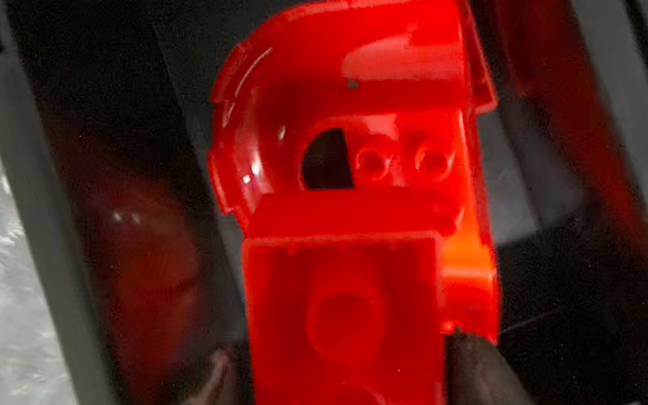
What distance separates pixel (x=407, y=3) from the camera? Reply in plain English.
I'd estimate 12.0 cm.
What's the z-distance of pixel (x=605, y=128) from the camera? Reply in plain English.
The depth is 9.9 cm.
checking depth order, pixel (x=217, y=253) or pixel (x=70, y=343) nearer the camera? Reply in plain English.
The nearer one is pixel (x=70, y=343).
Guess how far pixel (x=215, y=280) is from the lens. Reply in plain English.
Looks like 17.5 cm.
